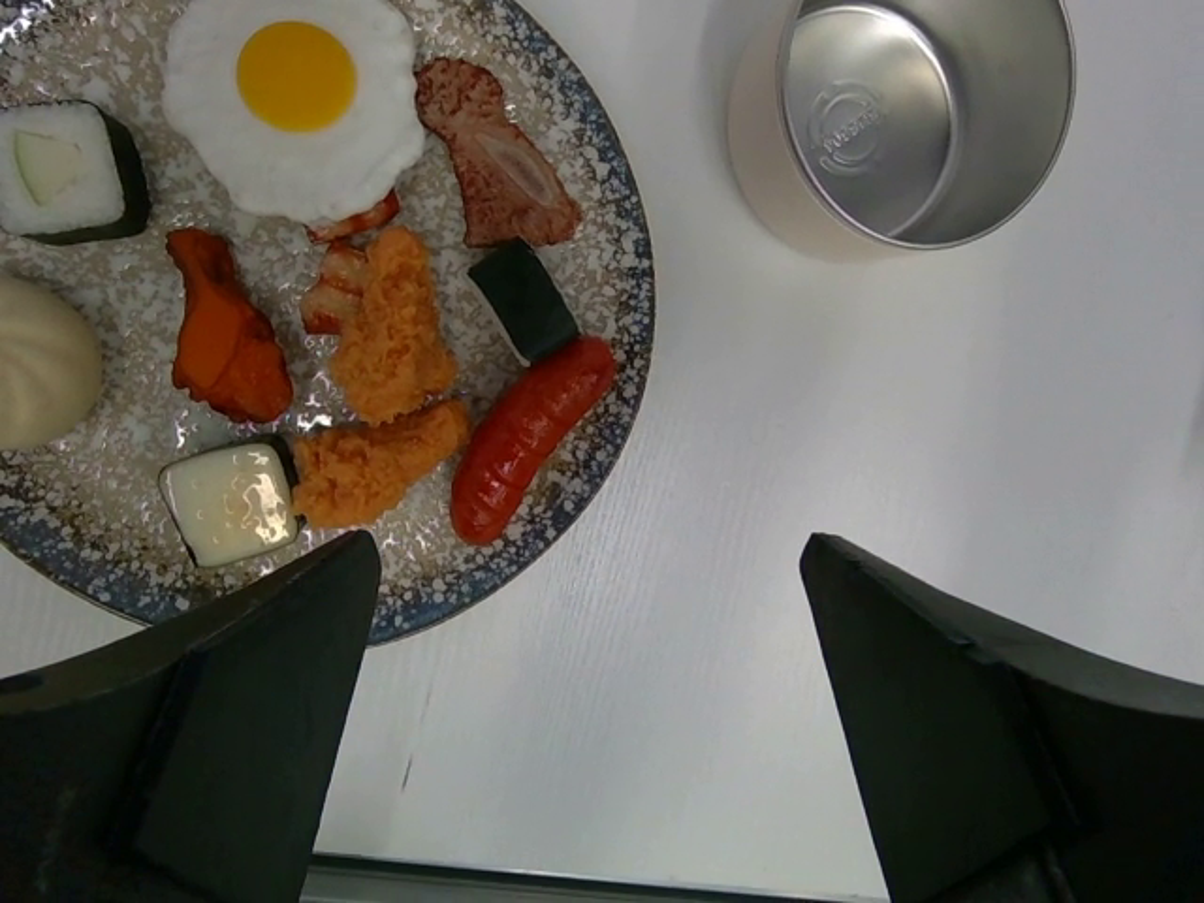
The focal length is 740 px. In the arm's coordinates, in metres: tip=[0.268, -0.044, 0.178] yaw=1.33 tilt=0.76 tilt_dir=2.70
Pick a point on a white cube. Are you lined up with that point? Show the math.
White cube: at (228, 501)
Where the gripper would land if it went straight down: (532, 463)
Error right in the image ≈ -0.111 m
Error up in the image ≈ -0.013 m
Image right, in the arm's axes = (cos(yaw), sin(yaw)) = (cos(1.33), sin(1.33)) = (0.238, 0.971)
Image up, in the arm's axes = (-sin(yaw), cos(yaw)) = (-0.971, 0.238)
Move = error right * image right + error up * image up = -0.111 * (0.238, 0.971) + (-0.013) * (-0.971, 0.238) = (-0.014, -0.111) m
Target = tip + move = (0.268, -0.044) + (-0.014, -0.111) = (0.254, -0.155) m
Length of the move = sqrt((-0.014)^2 + (-0.111)^2) = 0.112 m
Lined up (within 0.02 m)? 0.112 >= 0.02, so no
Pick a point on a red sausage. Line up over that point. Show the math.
Red sausage: at (531, 439)
Where the gripper would land if it went straight down: (532, 463)
Error right in the image ≈ -0.001 m
Error up in the image ≈ 0.009 m
Image right, in the arm's axes = (cos(yaw), sin(yaw)) = (cos(1.33), sin(1.33)) = (0.238, 0.971)
Image up, in the arm's axes = (-sin(yaw), cos(yaw)) = (-0.971, 0.238)
Move = error right * image right + error up * image up = -0.001 * (0.238, 0.971) + 0.009 * (-0.971, 0.238) = (-0.009, 0.001) m
Target = tip + move = (0.268, -0.044) + (-0.009, 0.001) = (0.259, -0.043) m
Length of the move = sqrt((-0.009)^2 + 0.001^2) = 0.009 m
Lined up before the move (within 0.02 m)? 0.009 < 0.02, so yes
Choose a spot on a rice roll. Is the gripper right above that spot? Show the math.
Rice roll: at (66, 170)
Where the gripper would land if it went straight down: (532, 463)
Error right in the image ≈ -0.154 m
Error up in the image ≈ 0.100 m
Image right, in the arm's axes = (cos(yaw), sin(yaw)) = (cos(1.33), sin(1.33)) = (0.238, 0.971)
Image up, in the arm's axes = (-sin(yaw), cos(yaw)) = (-0.971, 0.238)
Move = error right * image right + error up * image up = -0.154 * (0.238, 0.971) + 0.100 * (-0.971, 0.238) = (-0.134, -0.126) m
Target = tip + move = (0.268, -0.044) + (-0.134, -0.126) = (0.134, -0.170) m
Length of the move = sqrt((-0.134)^2 + (-0.126)^2) = 0.184 m
Lined up (within 0.02 m)? 0.184 >= 0.02, so no
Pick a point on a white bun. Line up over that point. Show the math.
White bun: at (38, 360)
Where the gripper would land if it went straight down: (532, 463)
Error right in the image ≈ -0.165 m
Error up in the image ≈ 0.038 m
Image right, in the arm's axes = (cos(yaw), sin(yaw)) = (cos(1.33), sin(1.33)) = (0.238, 0.971)
Image up, in the arm's axes = (-sin(yaw), cos(yaw)) = (-0.971, 0.238)
Move = error right * image right + error up * image up = -0.165 * (0.238, 0.971) + 0.038 * (-0.971, 0.238) = (-0.076, -0.151) m
Target = tip + move = (0.268, -0.044) + (-0.076, -0.151) = (0.192, -0.195) m
Length of the move = sqrt((-0.076)^2 + (-0.151)^2) = 0.169 m
Lined up before the move (within 0.02 m)? 0.169 >= 0.02, so no
